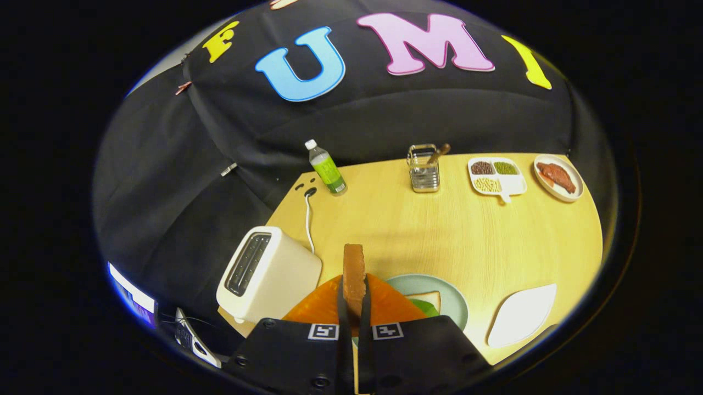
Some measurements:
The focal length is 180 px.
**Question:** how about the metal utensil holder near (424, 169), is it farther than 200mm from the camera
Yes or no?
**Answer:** Yes

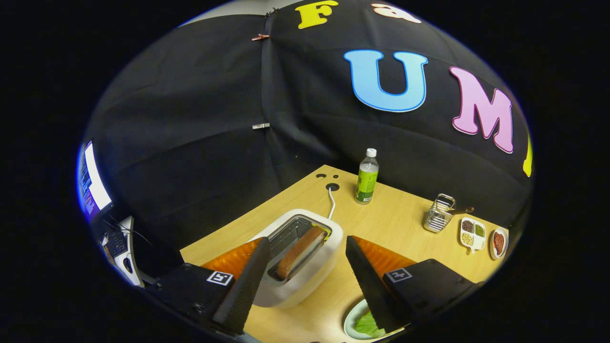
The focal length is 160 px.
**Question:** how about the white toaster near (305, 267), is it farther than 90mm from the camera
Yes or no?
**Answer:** Yes

